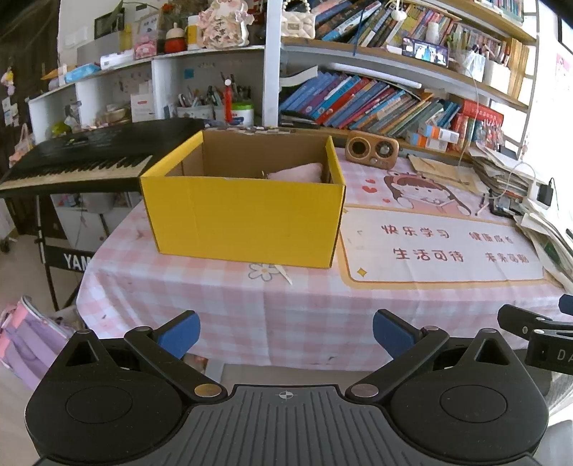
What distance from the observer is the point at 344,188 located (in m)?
0.27

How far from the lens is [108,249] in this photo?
0.34 meters

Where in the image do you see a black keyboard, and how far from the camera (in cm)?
[82,158], 62.0 cm

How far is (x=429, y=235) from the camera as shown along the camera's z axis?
418 mm

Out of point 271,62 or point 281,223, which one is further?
point 271,62

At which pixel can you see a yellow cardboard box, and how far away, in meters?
(244,219), 0.298 meters

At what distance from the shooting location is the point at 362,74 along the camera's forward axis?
67.8 centimetres

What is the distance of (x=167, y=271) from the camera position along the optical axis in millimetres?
320

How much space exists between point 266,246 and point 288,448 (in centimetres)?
28.4

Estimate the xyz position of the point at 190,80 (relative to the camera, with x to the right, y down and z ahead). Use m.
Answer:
(-0.397, -0.680, 0.885)

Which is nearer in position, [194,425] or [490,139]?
[194,425]

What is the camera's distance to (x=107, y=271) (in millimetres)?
315

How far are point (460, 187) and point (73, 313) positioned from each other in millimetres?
1528

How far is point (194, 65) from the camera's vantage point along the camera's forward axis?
0.85 metres

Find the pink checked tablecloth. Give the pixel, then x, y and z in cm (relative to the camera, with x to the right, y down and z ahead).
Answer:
(304, 298), at (2.0, 5.9, 31.1)

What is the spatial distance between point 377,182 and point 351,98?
1.221 feet

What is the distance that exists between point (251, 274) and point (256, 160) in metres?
0.23

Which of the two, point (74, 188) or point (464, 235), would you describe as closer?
point (464, 235)

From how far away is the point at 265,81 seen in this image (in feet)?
2.14

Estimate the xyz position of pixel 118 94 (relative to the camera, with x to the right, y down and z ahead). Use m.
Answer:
(-0.783, -0.707, 0.899)
